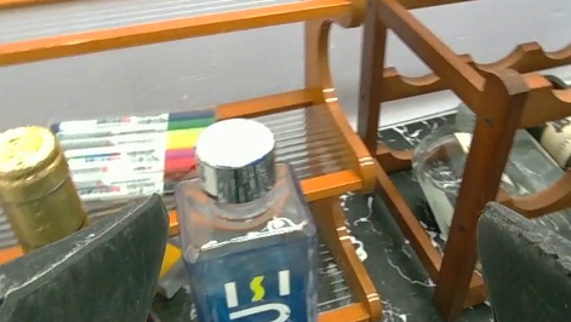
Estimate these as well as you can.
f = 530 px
I need to know which of the surface at x=92, y=76 and the surface at x=186, y=131 is farther from the camera.
A. the surface at x=186, y=131
B. the surface at x=92, y=76
B
what depth is the surface at x=146, y=105 at
A. 0.636 m
B. 0.243 m
C. 0.393 m
D. 1.028 m
A
If I'm looking through this camera, how far away is the surface at x=549, y=168?
A. 0.355 m
B. 0.921 m
C. 1.483 m
D. 0.572 m
D
Give me the range from the camera to the surface at x=260, y=85.
A. 2.160 m
B. 1.202 m
C. 0.669 m
D. 3.882 m
C
what is distance between the surface at x=63, y=201 and the surface at x=549, y=168
A. 0.298 m
B. 0.527 m
B
